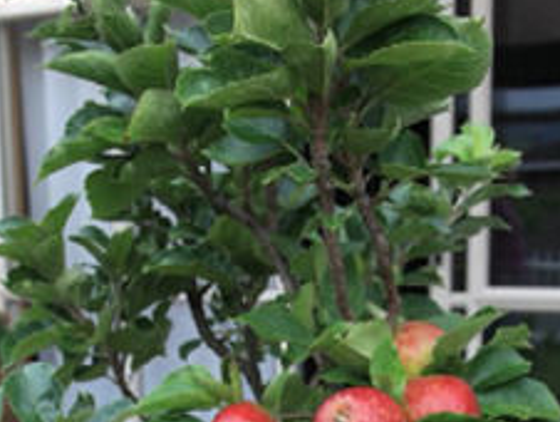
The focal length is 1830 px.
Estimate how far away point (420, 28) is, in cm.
139.2
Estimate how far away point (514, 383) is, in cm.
144.2
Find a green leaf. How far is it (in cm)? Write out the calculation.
Position in the image: (427, 68)
Endpoints: (363, 78), (489, 53)
Span in pixels = √((489 - 363)² + (78 - 53)²) = 128 px
Actual span ≈ 9.8 cm
Depth = focal length × actual span / span in pixels = 1830 × 9.8 / 128 = 140.1 cm
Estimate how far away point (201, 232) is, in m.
1.708
